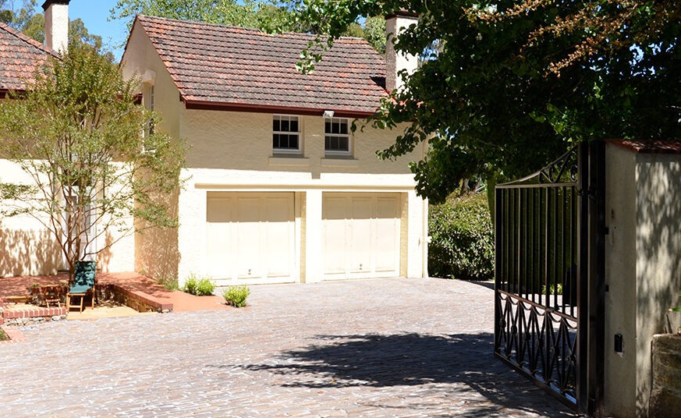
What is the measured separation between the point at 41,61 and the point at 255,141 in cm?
588

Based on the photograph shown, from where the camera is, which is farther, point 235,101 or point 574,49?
point 235,101

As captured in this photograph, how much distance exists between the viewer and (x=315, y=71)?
21.9m

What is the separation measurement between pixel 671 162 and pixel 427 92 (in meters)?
2.75

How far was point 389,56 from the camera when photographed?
75.4 ft

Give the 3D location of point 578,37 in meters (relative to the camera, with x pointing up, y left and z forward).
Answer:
(1.72, -2.38, 7.93)

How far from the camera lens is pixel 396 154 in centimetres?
995

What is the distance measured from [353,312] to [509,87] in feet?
26.6

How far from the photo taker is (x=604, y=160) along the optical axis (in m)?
7.35

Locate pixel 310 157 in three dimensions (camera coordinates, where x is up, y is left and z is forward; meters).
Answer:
(1.38, 0.81, 20.91)

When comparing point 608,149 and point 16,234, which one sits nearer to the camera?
point 608,149

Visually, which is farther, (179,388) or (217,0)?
(217,0)

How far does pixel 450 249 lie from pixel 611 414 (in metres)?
15.3

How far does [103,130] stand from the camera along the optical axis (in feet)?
55.2

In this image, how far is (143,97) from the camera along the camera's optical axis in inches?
866

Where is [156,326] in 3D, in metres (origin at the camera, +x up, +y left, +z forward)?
(-2.10, 3.29, 14.05)

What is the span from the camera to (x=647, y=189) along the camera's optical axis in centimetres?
696

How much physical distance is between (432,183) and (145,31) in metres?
13.6

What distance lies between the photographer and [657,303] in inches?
276

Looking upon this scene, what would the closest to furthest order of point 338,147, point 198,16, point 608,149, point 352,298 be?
point 608,149 → point 352,298 → point 338,147 → point 198,16

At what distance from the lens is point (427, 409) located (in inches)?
310

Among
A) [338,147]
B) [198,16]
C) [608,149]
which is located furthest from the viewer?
[198,16]

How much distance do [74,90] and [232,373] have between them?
29.3 feet
